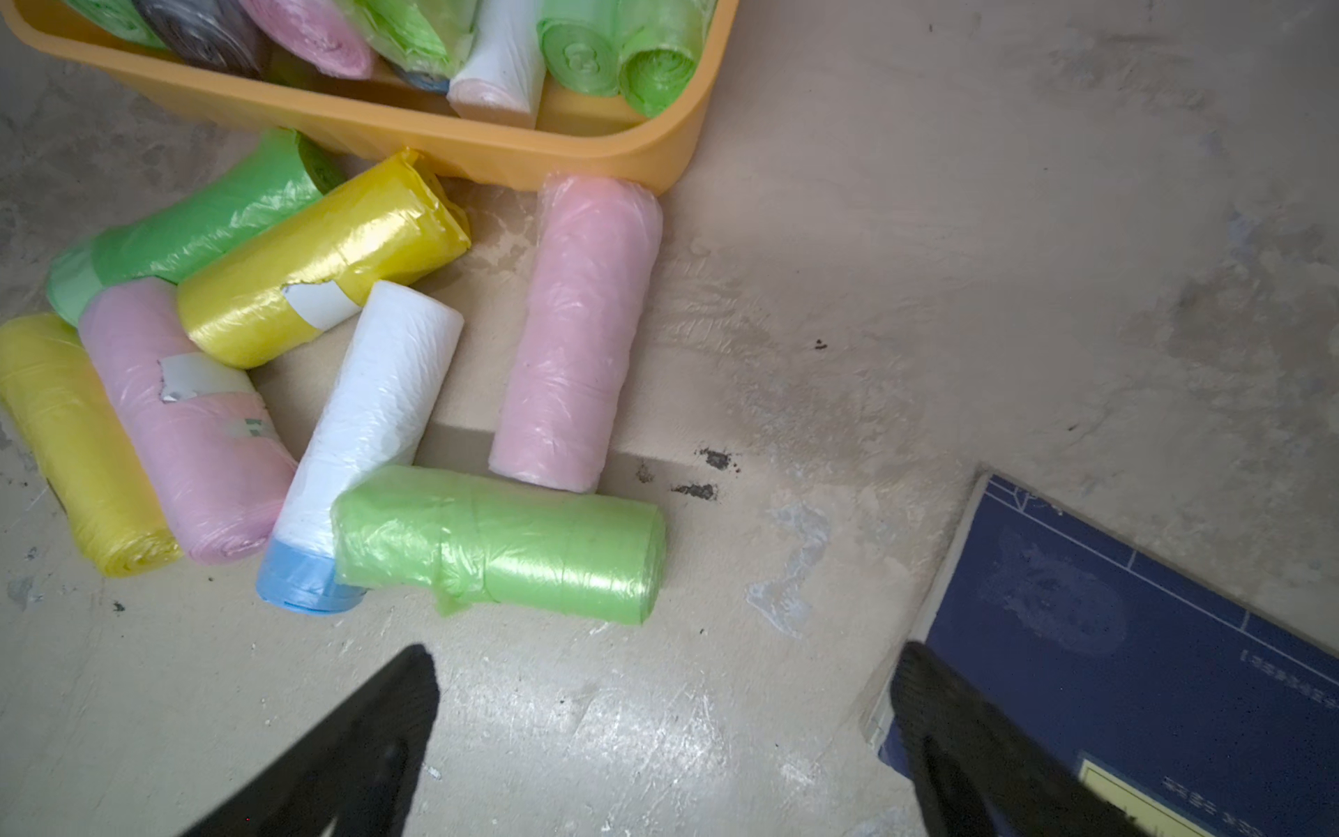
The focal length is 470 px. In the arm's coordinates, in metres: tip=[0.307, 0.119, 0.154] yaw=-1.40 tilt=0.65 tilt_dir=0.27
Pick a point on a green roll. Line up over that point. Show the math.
Green roll: pixel (501, 543)
Where the gripper would land: (684, 579)
Gap right in the picture ≈ -0.076 m
Gap up in the picture ≈ 0.018 m
Picture right, in the arm's axes = (cos(yaw), sin(yaw)) = (cos(-1.40), sin(-1.40)) = (0.170, -0.985)
Picture up, in the arm's axes = (-sin(yaw), cos(yaw)) = (0.985, 0.170)
Move = gap right × picture right + gap up × picture up = -0.076 × (0.170, -0.985) + 0.018 × (0.985, 0.170) = (0.005, 0.078) m
Goal = tip + move = (0.307, 0.119) + (0.005, 0.078) = (0.312, 0.197) m
Length of the move = √(0.005² + 0.078²) = 0.078 m
Lined up already (within 0.02 m)? 0.078 ≥ 0.02, so no
